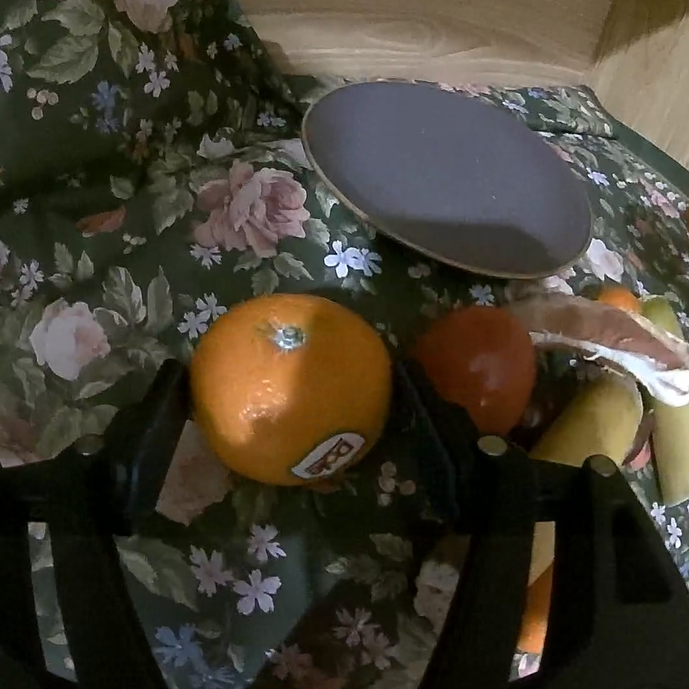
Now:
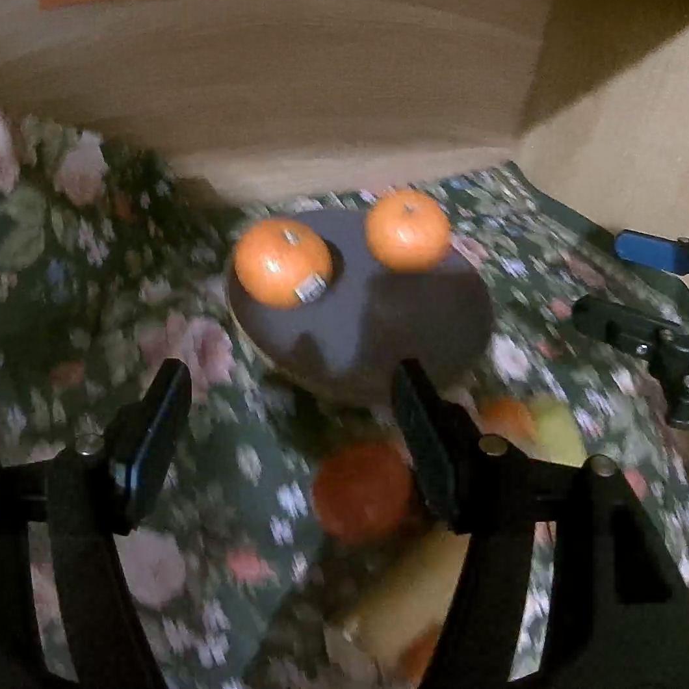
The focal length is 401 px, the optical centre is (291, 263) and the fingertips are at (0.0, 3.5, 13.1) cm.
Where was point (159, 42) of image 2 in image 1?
out of view
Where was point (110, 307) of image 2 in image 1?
[162, 160]
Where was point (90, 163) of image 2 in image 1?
out of view
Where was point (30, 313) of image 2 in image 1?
[66, 143]
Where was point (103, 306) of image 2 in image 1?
[153, 157]
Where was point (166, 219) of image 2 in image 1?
[233, 74]
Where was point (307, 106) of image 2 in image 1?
out of view
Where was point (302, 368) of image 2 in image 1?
[393, 222]
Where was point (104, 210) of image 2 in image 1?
[168, 44]
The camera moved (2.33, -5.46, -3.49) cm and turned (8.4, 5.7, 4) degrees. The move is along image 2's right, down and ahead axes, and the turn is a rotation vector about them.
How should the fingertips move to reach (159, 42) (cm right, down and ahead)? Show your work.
Match in image 1: out of view, so can't triangulate
Depth by eye ≈ 24.4 cm
Right of the camera ≈ -9.4 cm
Down from the camera ≈ -15.8 cm
Offset = (right, down, depth) − fingertips = (-9.4, -15.8, 24.4) − (0.0, 3.5, 13.1) = (-9.4, -19.3, 11.3) cm
Between the fingers? no
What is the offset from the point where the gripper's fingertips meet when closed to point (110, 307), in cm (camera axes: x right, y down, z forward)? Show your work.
Match in image 1: (162, 160)
Lens distortion: too large to triangulate
Depth by eye ≈ 25.4 cm
Right of the camera ≈ -12.4 cm
Down from the camera ≈ 3.0 cm
Offset = (right, down, depth) − fingertips = (-12.4, 3.0, 25.4) − (0.0, 3.5, 13.1) = (-12.4, -0.5, 12.3) cm
Between the fingers? no
